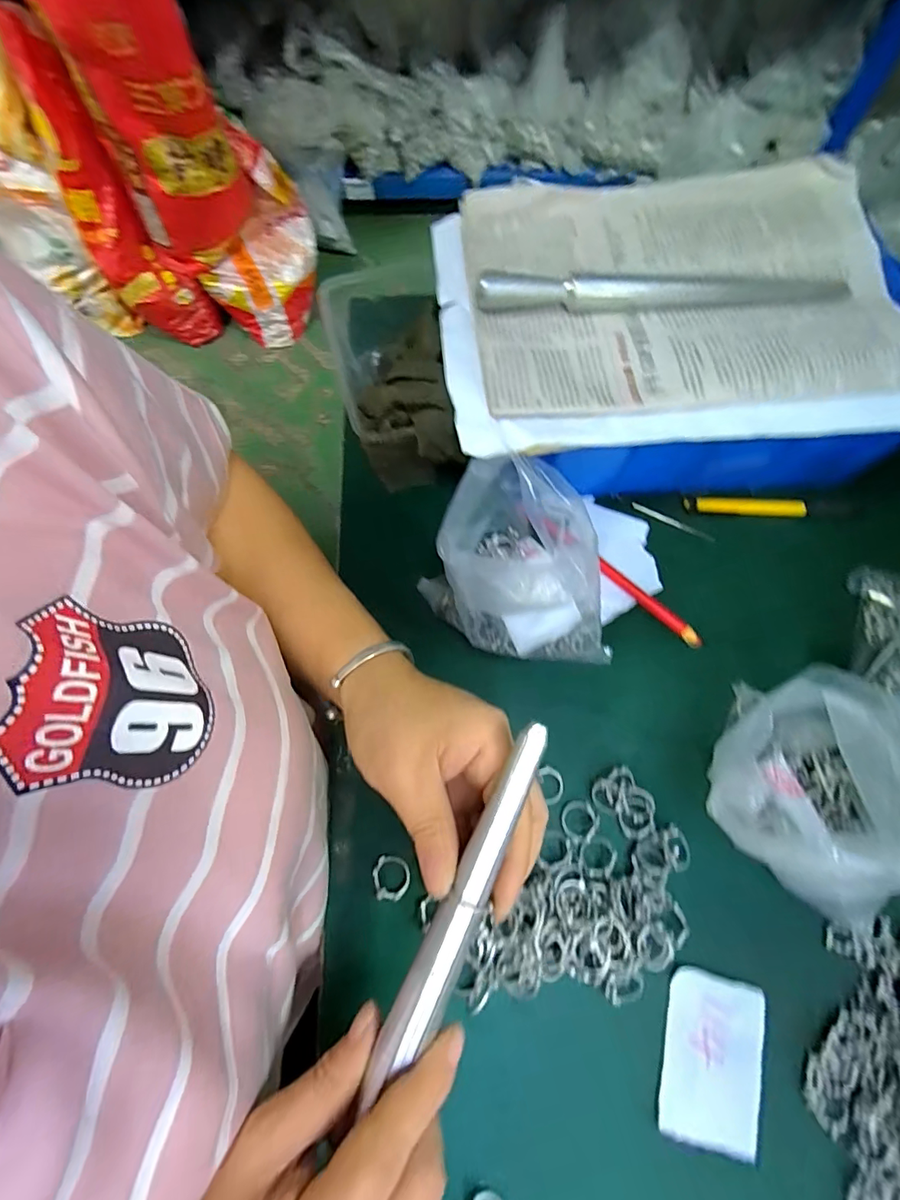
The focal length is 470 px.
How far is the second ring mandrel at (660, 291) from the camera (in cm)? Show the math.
Opposite edges: (475, 293), (846, 298)
Actual size ≈ 24.0 cm
Size in the image = √((846 - 475)² + (298 - 293)²) = 371 px
Distance from the camera = focal length · actual size / size in the image = 470 · 24.0 / 371 = 30.4 cm
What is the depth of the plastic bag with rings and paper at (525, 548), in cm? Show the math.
Opposite edges: (513, 456), (513, 658)
Actual size ≈ 12.8 cm
Size in the image = 658 - 456 = 202 px
Distance from the camera = focal length · actual size / size in the image = 470 · 12.8 / 202 = 29.8 cm
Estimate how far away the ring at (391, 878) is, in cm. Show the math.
Opposite edges: (390, 854), (390, 902)
Actual size ≈ 2.8 cm
Size in the image = 902 - 854 = 48 px
Distance from the camera = focal length · actual size / size in the image = 470 · 2.8 / 48 = 27.4 cm
